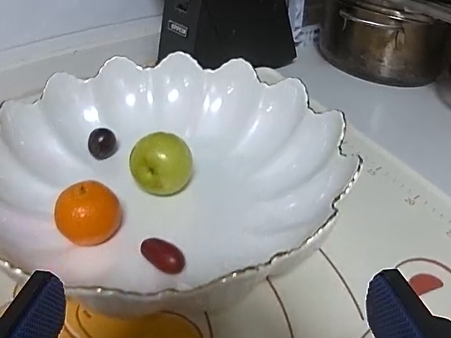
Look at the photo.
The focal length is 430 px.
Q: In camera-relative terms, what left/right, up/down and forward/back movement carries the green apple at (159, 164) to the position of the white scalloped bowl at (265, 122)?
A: Right: 0.086 m, up: 0.036 m, forward: 0.069 m.
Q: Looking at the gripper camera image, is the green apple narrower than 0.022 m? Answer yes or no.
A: No.
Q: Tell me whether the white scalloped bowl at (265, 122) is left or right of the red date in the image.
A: Right.
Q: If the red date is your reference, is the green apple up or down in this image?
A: Up.
